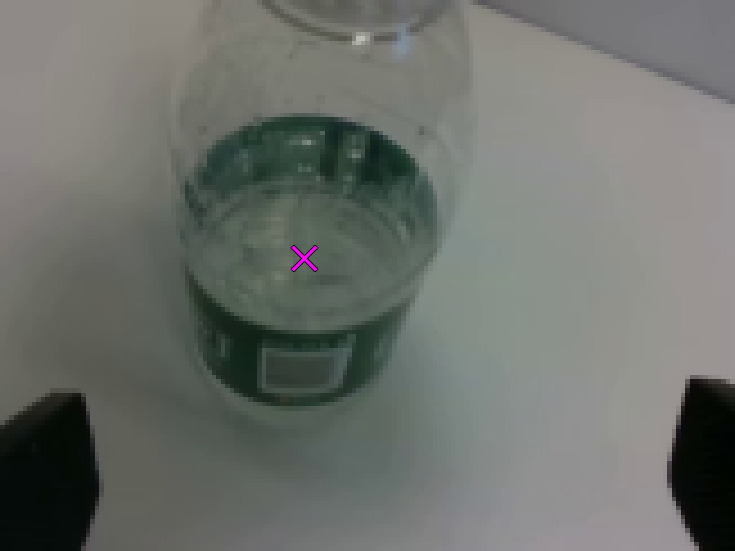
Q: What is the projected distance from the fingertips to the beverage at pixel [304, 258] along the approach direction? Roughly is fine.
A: 9cm
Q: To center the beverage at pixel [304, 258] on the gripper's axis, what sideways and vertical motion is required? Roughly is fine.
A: Left by 2cm, then up by 0cm
